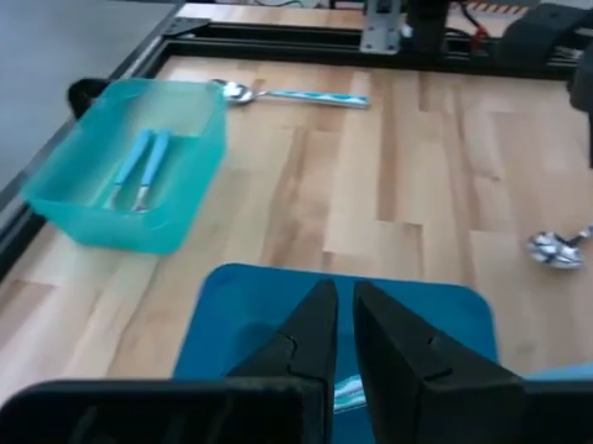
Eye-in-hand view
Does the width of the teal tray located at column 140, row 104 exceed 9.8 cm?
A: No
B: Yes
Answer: B: Yes
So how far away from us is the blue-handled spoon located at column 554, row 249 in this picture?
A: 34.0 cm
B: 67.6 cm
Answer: A: 34.0 cm
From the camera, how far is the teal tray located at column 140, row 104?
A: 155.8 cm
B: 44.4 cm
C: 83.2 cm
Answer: B: 44.4 cm
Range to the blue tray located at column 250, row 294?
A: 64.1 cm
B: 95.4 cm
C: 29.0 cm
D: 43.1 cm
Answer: C: 29.0 cm
